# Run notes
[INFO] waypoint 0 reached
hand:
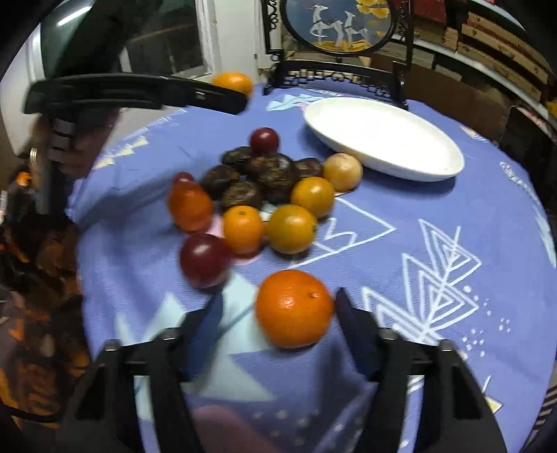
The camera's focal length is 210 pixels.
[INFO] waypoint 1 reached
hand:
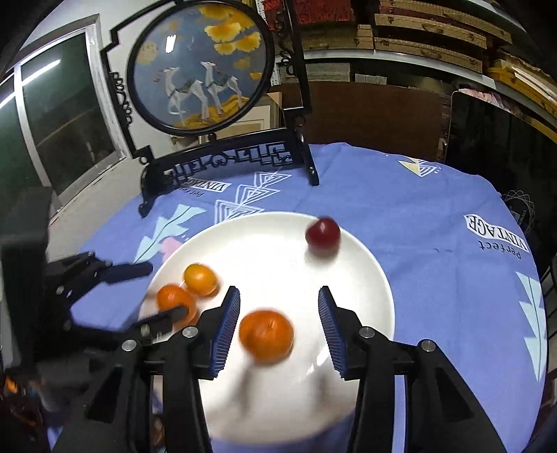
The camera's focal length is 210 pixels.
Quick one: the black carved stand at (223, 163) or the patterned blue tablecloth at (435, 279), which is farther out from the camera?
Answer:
the black carved stand
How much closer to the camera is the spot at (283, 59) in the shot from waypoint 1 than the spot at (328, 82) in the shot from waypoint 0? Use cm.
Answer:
18.9 cm
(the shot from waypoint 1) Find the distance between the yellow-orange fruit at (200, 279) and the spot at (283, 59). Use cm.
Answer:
38.5 cm
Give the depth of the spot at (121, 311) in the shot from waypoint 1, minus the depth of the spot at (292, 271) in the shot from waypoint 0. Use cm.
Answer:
11.1 cm
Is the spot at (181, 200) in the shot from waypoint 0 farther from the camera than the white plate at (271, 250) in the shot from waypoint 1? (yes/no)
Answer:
no
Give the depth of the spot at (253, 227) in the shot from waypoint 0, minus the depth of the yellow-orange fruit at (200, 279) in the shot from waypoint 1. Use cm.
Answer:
-6.2 cm
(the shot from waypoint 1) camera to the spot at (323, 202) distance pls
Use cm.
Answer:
34.1 cm
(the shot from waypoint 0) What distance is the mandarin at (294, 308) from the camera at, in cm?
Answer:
10.2 cm
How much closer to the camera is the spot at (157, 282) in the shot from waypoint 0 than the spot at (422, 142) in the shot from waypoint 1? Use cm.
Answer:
60.9 cm
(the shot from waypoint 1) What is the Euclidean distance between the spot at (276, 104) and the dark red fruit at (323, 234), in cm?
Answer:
103.7 cm
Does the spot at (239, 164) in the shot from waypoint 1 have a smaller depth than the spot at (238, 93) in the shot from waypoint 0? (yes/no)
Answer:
no
